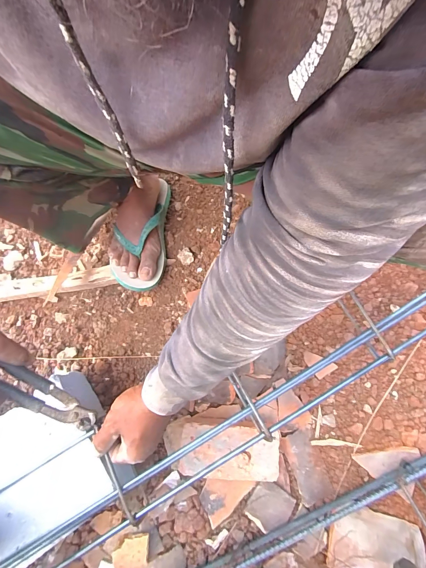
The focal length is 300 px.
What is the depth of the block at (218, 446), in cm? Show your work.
Edge pixels: (164, 443), (279, 454)
Physical size: about 19.6 cm
Size in pixels = sqrt((279 - 164)^2 + (454 - 443)^2) = 116 px
Distance = focal length * physical size / size in pixels = 300 * 19.6 / 116 = 50.7 cm
